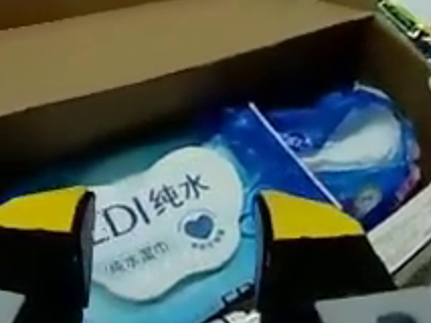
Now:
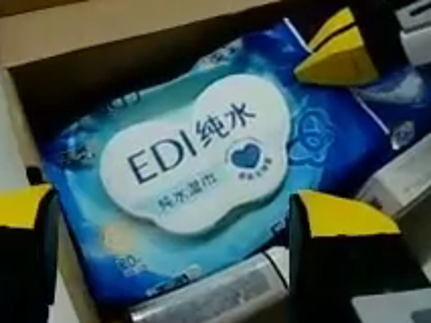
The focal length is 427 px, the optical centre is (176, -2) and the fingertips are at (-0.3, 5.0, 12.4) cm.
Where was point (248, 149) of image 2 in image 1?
[202, 220]
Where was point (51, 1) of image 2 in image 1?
[12, 20]
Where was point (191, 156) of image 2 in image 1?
[144, 223]
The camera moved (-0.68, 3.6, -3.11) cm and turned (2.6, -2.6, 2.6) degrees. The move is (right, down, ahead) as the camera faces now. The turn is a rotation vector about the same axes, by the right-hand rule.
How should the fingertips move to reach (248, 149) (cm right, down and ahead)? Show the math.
In image 1: (202, 220)
Lens distortion: too large to triangulate
Depth by eye ≈ 21.8 cm
Right of the camera ≈ 3.9 cm
Down from the camera ≈ 8.2 cm
From the fingertips = (right, down, depth) − fingertips = (3.9, 8.2, 21.8) − (-0.3, 5.0, 12.4) = (4.2, 3.2, 9.4) cm
Is that point where the fingertips would close? no
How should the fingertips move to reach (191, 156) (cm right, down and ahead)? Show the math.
In image 1: (144, 223)
Lens distortion: too large to triangulate
Depth by eye ≈ 21.6 cm
Right of the camera ≈ 0.8 cm
Down from the camera ≈ 8.4 cm
From the fingertips = (right, down, depth) − fingertips = (0.8, 8.4, 21.6) − (-0.3, 5.0, 12.4) = (1.1, 3.4, 9.2) cm
Is that point where the fingertips would close? no
